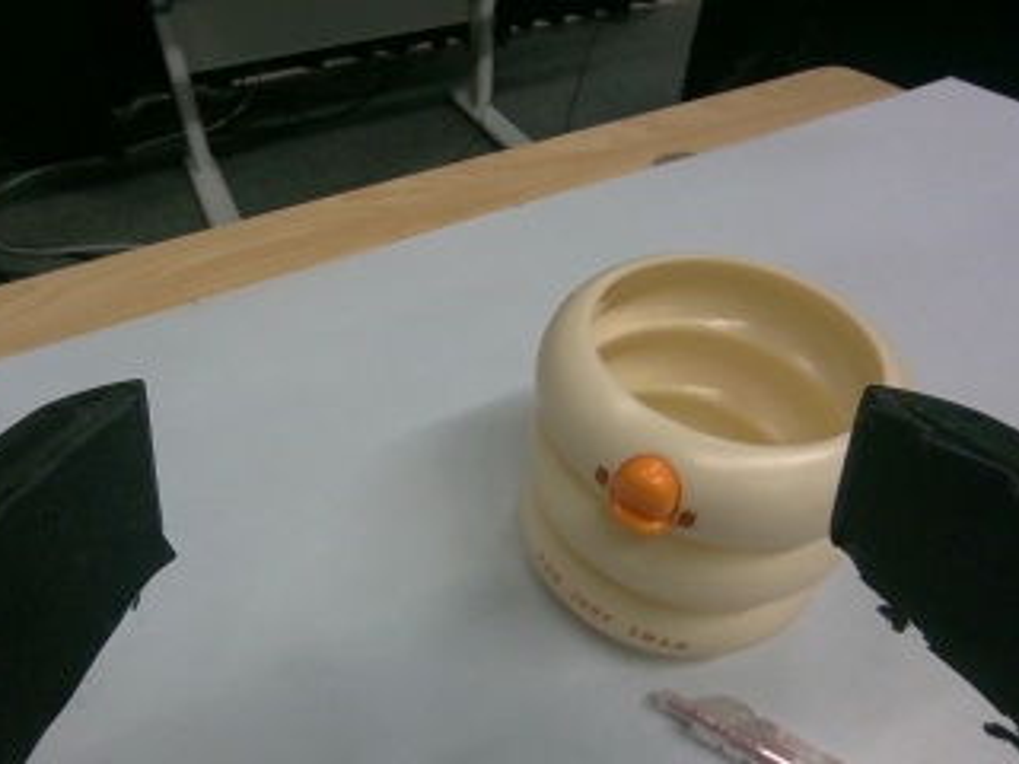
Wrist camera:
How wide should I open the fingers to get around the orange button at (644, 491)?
1.7 cm.
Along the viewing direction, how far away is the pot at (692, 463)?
16.4 cm.
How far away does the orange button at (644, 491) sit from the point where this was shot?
16.8 cm.
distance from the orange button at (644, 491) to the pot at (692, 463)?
1.3 cm.
